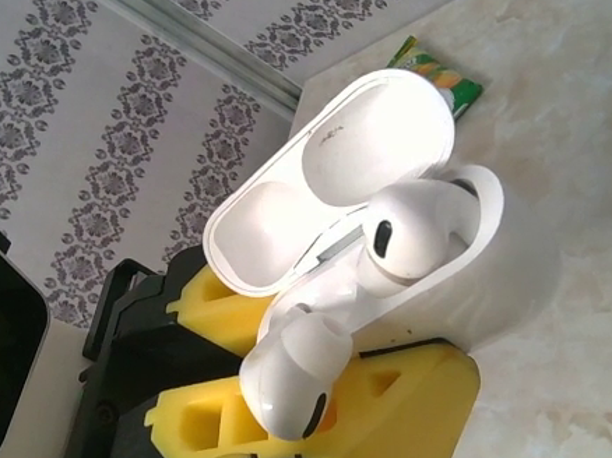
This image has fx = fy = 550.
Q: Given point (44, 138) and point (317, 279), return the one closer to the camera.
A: point (317, 279)
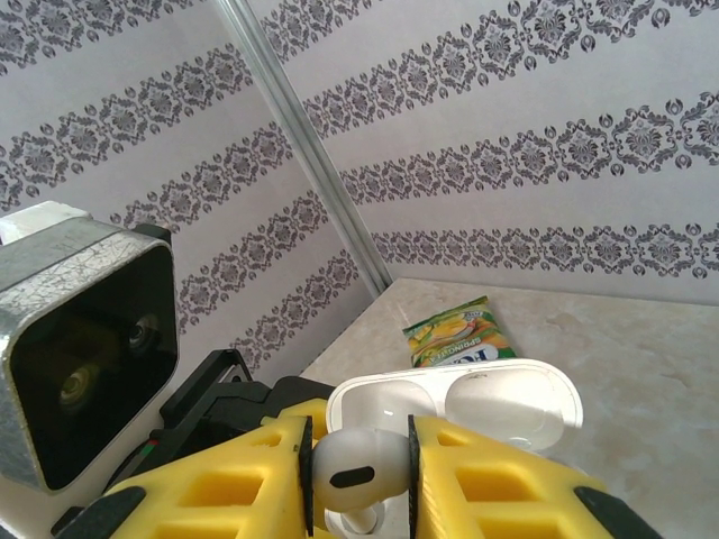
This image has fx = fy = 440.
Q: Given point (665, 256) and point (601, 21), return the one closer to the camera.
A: point (601, 21)
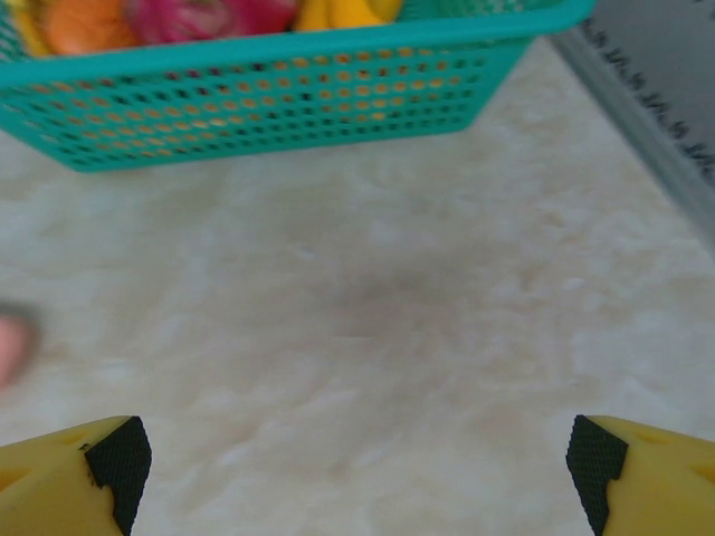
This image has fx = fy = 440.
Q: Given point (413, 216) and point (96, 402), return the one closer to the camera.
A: point (96, 402)
